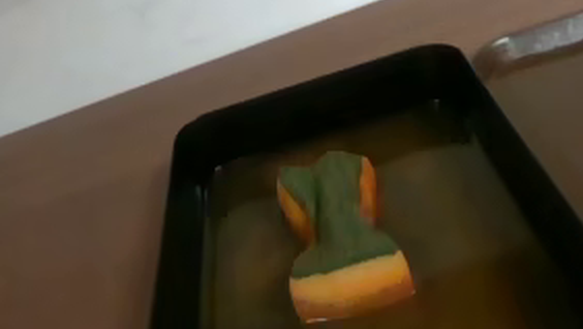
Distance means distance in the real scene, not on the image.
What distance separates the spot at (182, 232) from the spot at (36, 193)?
19.8 cm.
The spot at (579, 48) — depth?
44.3 cm.
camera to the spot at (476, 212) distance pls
35.2 cm.
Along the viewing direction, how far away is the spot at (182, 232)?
38.2 cm.
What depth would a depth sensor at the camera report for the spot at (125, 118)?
58.0 cm.
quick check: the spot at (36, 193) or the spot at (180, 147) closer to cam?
The spot at (180, 147).
